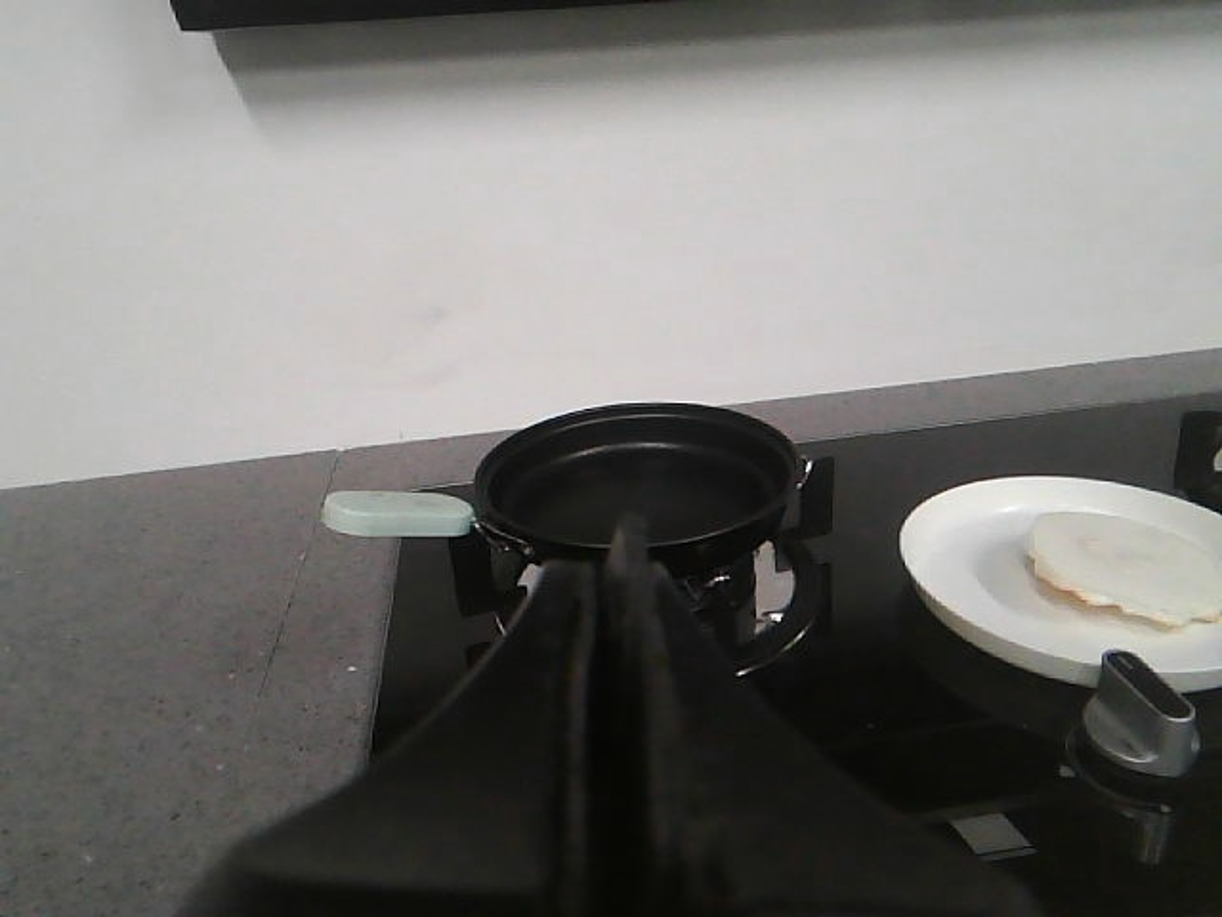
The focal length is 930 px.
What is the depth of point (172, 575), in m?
0.591
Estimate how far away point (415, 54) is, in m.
0.649
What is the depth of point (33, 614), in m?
0.560
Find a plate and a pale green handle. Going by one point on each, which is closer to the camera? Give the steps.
Plate: pixel (965, 535), depth ≈ 54.5 cm
Pale green handle: pixel (371, 514), depth ≈ 38.7 cm
Comparison: 38.7 < 54.5
Answer: pale green handle
